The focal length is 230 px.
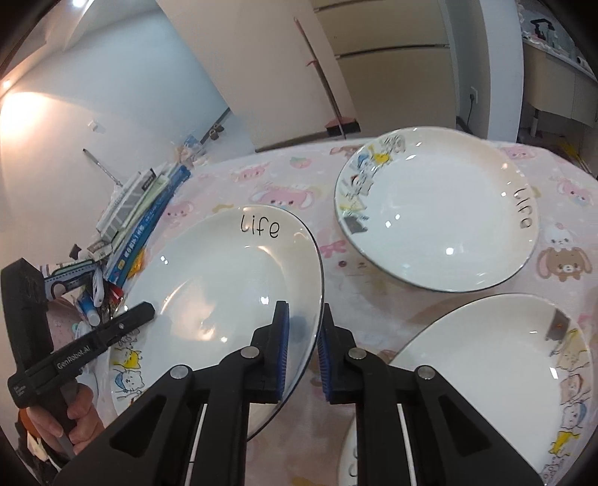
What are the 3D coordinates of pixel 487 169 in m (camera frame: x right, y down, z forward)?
(0.210, -0.088, 0.177)

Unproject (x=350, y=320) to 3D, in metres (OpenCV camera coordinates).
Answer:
(0.042, 0.056, 0.172)

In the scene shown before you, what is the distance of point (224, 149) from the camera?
2.29m

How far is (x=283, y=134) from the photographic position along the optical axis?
1.63 metres

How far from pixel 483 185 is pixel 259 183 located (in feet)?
0.95

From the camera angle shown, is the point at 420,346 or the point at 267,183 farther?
the point at 267,183

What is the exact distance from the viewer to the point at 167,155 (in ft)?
7.31

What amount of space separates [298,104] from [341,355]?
5.424ft

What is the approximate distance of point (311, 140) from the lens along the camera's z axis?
1605mm

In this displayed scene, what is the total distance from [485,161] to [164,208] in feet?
1.75

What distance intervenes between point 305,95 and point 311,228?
1451mm

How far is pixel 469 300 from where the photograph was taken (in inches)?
5.44

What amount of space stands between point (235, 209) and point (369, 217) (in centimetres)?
12.2

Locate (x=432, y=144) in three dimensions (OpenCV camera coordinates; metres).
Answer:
(0.157, -0.122, 0.214)

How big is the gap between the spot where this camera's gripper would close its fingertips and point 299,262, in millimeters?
35

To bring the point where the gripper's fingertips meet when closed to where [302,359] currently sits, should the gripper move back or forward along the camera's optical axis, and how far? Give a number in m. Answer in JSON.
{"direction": "back", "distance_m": 0.030}

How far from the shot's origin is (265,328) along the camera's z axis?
0.10 metres

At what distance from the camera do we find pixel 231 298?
17.5 centimetres

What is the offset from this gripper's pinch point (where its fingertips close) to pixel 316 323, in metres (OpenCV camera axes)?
(0.008, -0.001, -0.023)

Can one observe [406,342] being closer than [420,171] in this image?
Yes

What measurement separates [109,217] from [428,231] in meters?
0.57

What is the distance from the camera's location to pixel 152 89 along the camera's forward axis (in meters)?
1.84

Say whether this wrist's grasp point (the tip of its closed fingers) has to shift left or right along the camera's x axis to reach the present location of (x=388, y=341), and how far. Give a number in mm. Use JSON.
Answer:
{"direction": "right", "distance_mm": 66}

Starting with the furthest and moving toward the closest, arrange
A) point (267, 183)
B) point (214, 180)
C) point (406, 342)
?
point (214, 180) → point (267, 183) → point (406, 342)

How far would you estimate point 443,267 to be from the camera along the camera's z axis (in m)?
0.16

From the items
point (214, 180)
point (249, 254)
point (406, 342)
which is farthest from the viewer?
point (214, 180)

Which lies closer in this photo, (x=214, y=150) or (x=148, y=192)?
(x=148, y=192)
